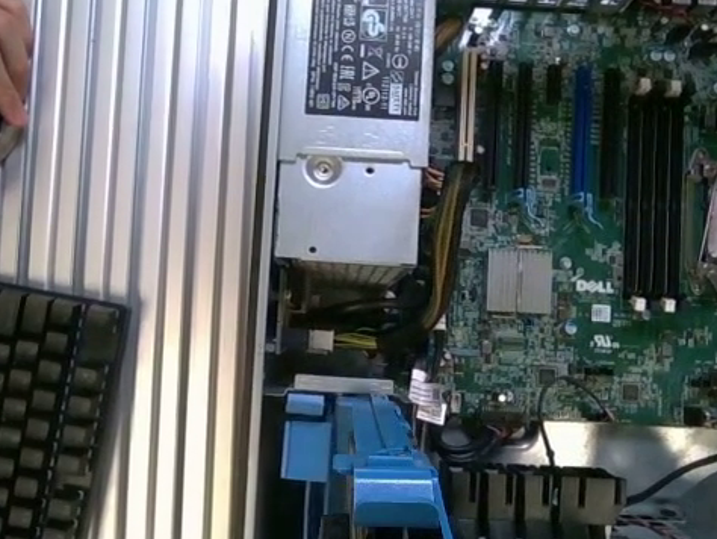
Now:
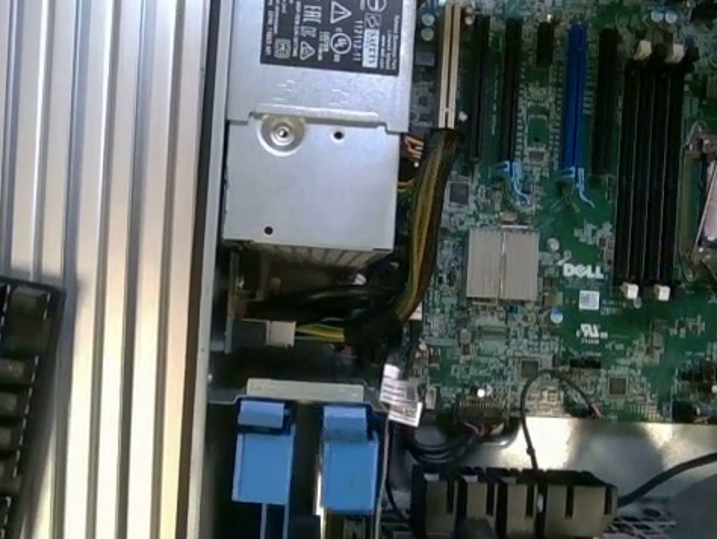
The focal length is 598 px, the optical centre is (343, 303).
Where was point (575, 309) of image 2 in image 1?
[588, 321]
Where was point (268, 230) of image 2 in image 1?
[312, 250]
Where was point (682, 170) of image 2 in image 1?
[685, 193]
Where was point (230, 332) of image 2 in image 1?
[280, 336]
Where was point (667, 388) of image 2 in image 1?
[678, 394]
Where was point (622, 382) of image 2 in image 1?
[634, 388]
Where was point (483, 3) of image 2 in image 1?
[497, 50]
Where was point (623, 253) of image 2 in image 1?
[632, 269]
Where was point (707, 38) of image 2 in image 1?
[704, 73]
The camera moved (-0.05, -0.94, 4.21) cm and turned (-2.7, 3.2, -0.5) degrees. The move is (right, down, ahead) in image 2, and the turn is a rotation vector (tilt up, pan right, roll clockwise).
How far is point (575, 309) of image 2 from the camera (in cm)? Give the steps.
Same point in image 1: (588, 321)
Lens distortion: small
With the camera's turn undone = (588, 321) rotated by (2.7, -3.2, 0.5) degrees = (550, 295)
Shift in x = 550 − 575 = -25 px
Pixels from centre = 550 − 343 = 207 px
Depth = (focal length × move right − pixels from centre × move ahead) ÷ shift = (598 × (-0.05) − 207 × 4.21) ÷ (-25) = (-29.9 − 871.47) ÷ (-25) = -901.37 ÷ (-25) = 36.1 cm
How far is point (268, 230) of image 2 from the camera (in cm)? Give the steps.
Same point in image 1: (312, 250)
Lens distortion: small
With the camera's turn undone = (312, 250) rotated by (2.7, -3.2, 0.5) degrees = (279, 221)
Shift in x = 279 − 268 = 11 px
Pixels from centre = 279 − 343 = -64 px
Depth = (focal length × move right − pixels from centre × move ahead) ÷ shift = (598 × (-0.05) − (-64) × 4.21) ÷ 11 = (-29.9 − (-269.44)) ÷ 11 = 239.54 ÷ 11 = 21.8 cm
